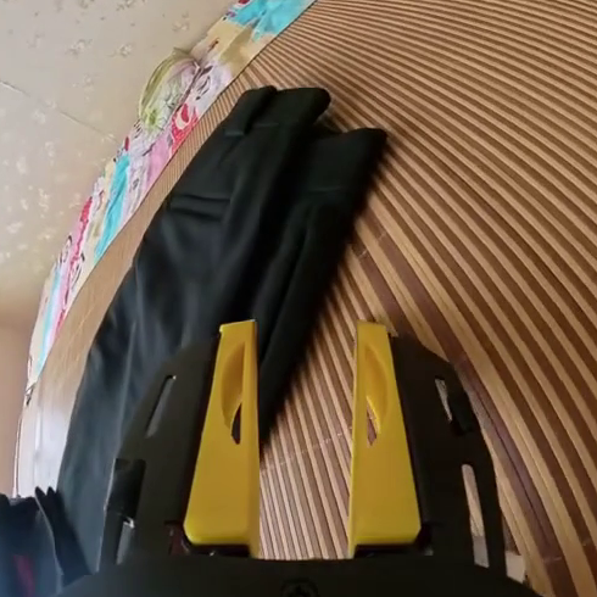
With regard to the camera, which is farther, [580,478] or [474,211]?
[474,211]

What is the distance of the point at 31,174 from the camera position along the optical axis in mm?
1101

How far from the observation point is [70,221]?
130.7 cm

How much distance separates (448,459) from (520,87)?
199 millimetres

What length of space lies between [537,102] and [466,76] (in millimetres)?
58

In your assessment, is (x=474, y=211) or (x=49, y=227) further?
(x=49, y=227)

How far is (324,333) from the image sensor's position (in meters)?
0.18

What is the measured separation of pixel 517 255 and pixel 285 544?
0.580 ft

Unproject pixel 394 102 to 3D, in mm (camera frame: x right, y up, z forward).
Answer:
(66, 139, 218)

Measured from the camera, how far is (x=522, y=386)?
0.11 metres

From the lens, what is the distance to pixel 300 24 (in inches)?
16.73

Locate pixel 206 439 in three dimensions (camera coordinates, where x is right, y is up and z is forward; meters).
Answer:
(-0.022, -0.033, 0.075)

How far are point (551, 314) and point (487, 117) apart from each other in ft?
0.39

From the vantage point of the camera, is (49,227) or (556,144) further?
(49,227)

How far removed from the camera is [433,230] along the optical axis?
0.16m

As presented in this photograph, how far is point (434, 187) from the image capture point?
0.555ft

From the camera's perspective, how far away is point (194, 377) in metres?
0.09

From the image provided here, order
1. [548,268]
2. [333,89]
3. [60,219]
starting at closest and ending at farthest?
[548,268]
[333,89]
[60,219]

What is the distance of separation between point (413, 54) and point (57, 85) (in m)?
1.29

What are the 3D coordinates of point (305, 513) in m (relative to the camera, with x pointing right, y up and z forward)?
(0.003, -0.106, 0.150)

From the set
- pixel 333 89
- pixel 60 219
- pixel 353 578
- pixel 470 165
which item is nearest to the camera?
pixel 353 578

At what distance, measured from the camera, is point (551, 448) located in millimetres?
93

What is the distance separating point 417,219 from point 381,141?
0.07m
